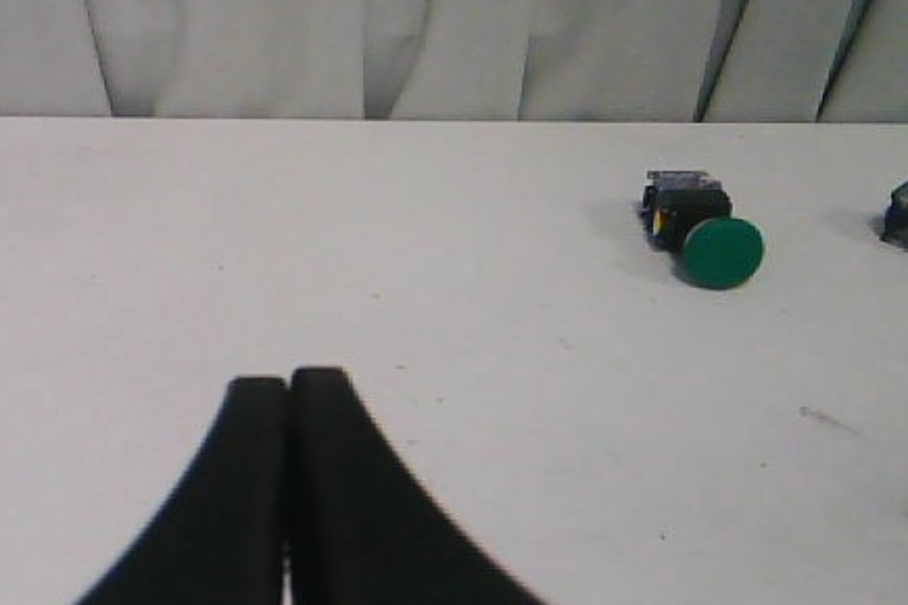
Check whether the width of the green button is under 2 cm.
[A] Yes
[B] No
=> B
